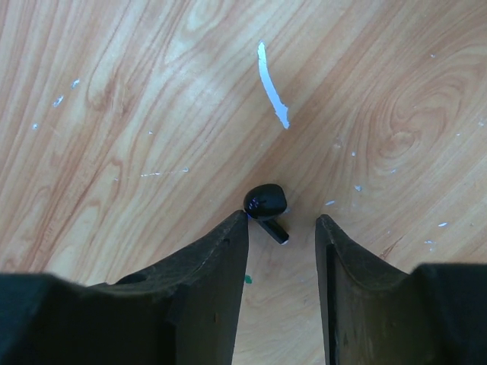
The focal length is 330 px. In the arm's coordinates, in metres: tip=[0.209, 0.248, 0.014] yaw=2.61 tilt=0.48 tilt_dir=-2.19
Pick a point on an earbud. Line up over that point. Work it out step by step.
Earbud: at (264, 203)
Where the gripper would land: (280, 220)
Offset right in the picture ≈ -0.007 m
Offset up in the picture ≈ 0.010 m
Picture right, in the arm's axes = (cos(yaw), sin(yaw)) = (cos(2.61), sin(2.61)) = (-0.862, 0.507)
Picture up, in the arm's axes = (-sin(yaw), cos(yaw)) = (-0.507, -0.862)
Move = offset right · picture right + offset up · picture up = -0.007 · (-0.862, 0.507) + 0.010 · (-0.507, -0.862) = (0.001, -0.012) m
New position = tip + move = (0.209, 0.248) + (0.001, -0.012) = (0.210, 0.236) m
Length of the move = √(0.001² + (-0.012)²) = 0.012 m
Lined up before moving (within 0.02 m)? 0.012 < 0.02, so yes
